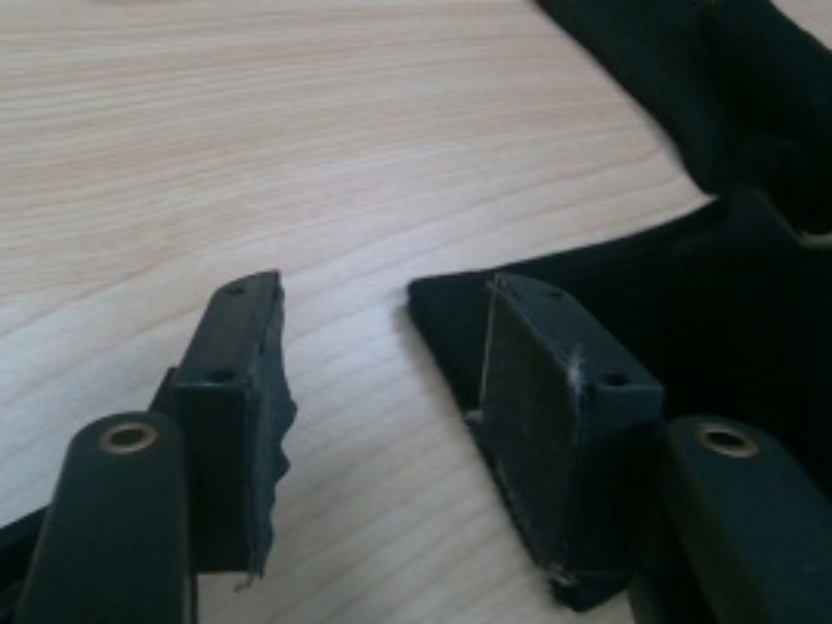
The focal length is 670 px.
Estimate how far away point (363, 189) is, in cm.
17.2
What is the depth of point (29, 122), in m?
0.161
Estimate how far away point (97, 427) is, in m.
0.074
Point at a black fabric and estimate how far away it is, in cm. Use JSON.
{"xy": [780, 125], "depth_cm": 19.7}
